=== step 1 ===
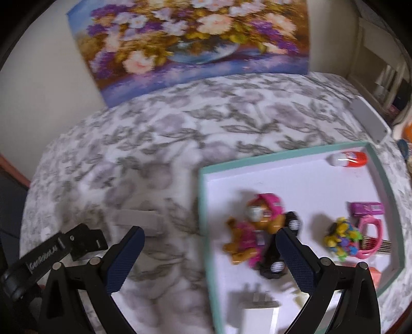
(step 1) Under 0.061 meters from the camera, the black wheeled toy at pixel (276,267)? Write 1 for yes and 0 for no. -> 0
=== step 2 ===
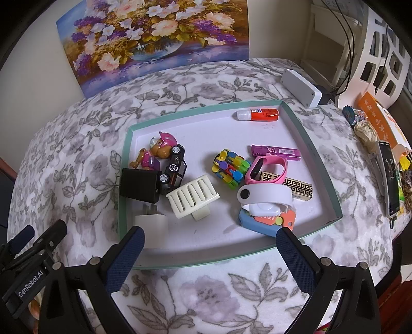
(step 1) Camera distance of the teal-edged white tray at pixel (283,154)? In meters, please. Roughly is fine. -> 0.18
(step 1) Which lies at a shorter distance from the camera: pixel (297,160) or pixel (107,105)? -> pixel (297,160)
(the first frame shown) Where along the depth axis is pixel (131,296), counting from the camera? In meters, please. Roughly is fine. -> 0.15
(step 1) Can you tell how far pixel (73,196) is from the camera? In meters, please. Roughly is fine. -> 0.24
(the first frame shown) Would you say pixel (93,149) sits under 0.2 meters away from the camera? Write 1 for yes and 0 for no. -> 0
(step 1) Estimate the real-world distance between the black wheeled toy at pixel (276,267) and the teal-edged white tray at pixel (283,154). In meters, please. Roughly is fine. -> 0.13
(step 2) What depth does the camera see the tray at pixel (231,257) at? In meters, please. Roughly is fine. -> 0.16
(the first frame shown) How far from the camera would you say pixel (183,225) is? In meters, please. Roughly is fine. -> 0.19
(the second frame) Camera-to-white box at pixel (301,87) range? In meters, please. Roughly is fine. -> 0.26
